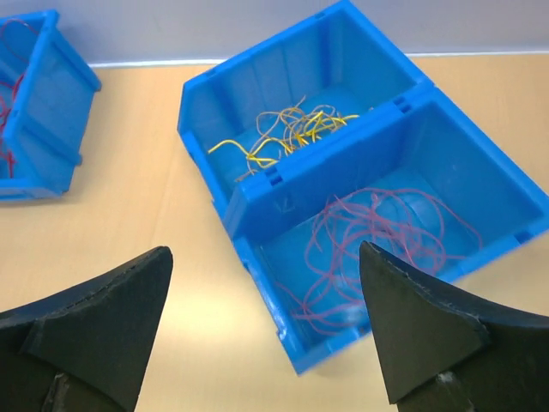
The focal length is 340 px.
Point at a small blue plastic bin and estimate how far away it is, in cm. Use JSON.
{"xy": [334, 60], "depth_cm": 42.2}
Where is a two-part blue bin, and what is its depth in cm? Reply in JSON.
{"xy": [416, 142], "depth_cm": 35.4}
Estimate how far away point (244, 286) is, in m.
0.380
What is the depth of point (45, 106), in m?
0.429
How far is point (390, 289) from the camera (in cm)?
10.9
